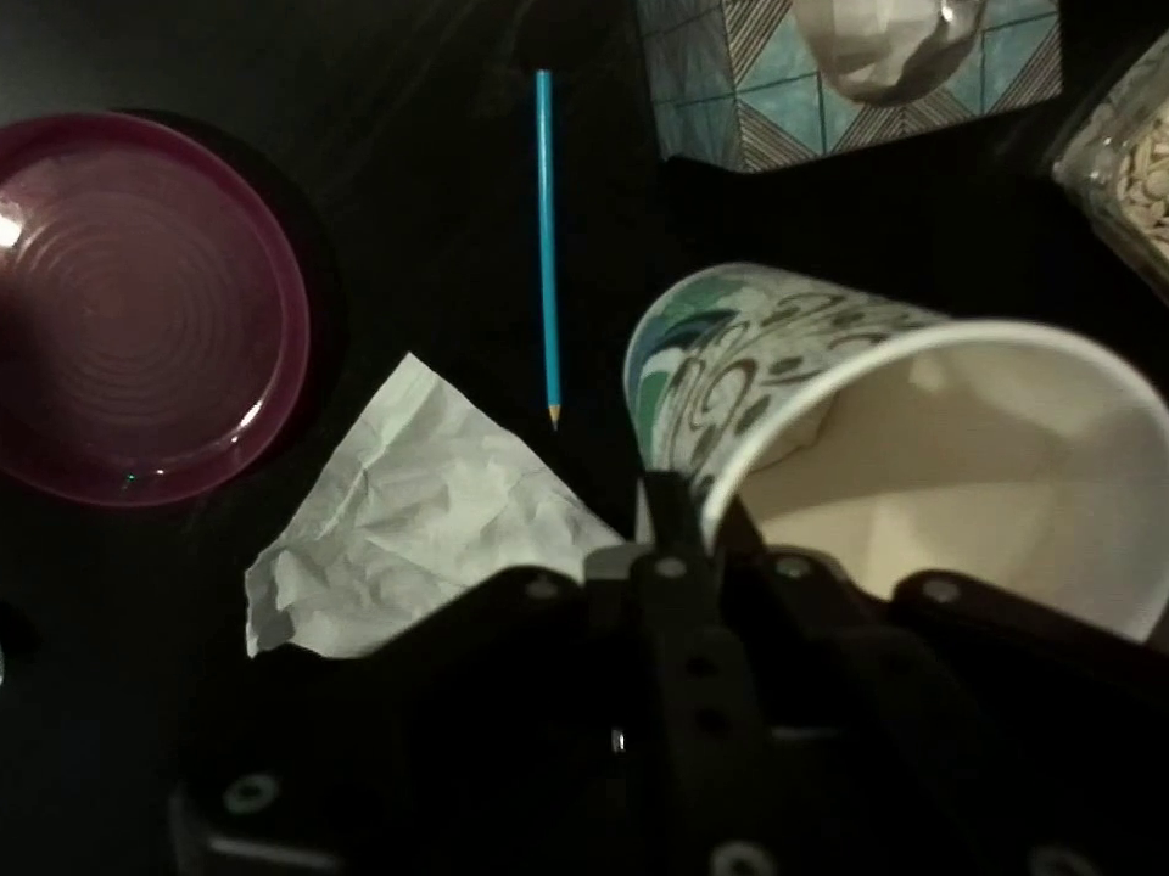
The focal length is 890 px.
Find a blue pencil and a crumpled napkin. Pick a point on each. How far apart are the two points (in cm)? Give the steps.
Blue pencil: pixel (546, 243), depth ≈ 43.2 cm
Crumpled napkin: pixel (425, 524), depth ≈ 46.8 cm
Offset across the image ≈ 15.3 cm
Depth offset = 46.8 - 43.2 = 3.6 cm
Distance = √(offset across the image² + depth offset²) = √(15.3² + 3.6²) = 15.7 cm
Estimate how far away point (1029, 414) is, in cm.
18.0
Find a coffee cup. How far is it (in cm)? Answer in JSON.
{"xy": [777, 348], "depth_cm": 16.7}
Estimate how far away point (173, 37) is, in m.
0.402
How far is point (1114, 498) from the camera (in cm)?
17.0
